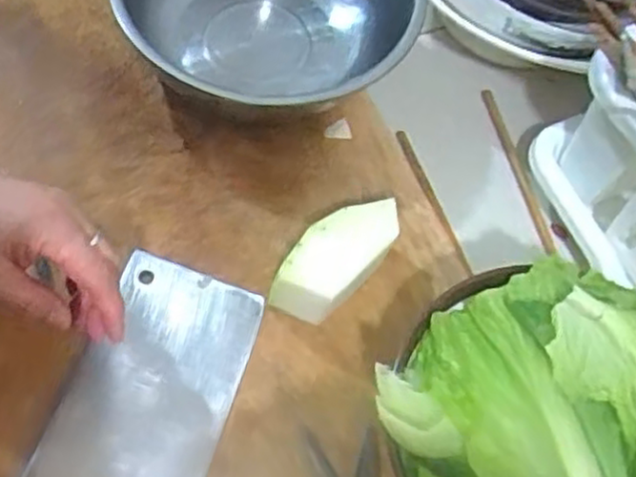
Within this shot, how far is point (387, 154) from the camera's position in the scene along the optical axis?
59.7cm

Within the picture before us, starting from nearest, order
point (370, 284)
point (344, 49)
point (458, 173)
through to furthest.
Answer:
point (370, 284)
point (344, 49)
point (458, 173)

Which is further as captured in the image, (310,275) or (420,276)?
(420,276)

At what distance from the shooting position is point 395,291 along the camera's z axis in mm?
545

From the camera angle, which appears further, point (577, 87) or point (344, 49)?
point (577, 87)

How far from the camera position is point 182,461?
0.460 m

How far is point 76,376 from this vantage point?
1.536 feet

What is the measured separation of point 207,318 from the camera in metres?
0.502

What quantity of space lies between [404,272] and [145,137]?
21.9 cm

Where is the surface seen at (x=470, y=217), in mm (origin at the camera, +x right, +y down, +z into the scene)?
(168, -24, 865)

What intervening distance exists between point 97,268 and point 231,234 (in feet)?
0.495

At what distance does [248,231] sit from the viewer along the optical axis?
52.9 cm

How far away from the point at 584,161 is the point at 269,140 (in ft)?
0.794

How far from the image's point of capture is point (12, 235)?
1.191 ft

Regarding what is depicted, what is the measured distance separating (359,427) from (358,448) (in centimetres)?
1.3

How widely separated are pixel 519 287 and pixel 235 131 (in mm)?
241

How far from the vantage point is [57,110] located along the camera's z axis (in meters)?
0.550

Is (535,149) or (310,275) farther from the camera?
(535,149)

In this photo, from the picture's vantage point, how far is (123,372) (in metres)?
0.472

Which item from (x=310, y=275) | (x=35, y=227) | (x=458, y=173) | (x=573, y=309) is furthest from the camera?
(x=458, y=173)

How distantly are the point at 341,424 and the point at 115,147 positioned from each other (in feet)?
0.855

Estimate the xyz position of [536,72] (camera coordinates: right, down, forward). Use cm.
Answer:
(19.5, -15.2, 70.2)

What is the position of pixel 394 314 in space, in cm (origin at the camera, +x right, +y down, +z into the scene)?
(5.1, 5.3, 53.3)
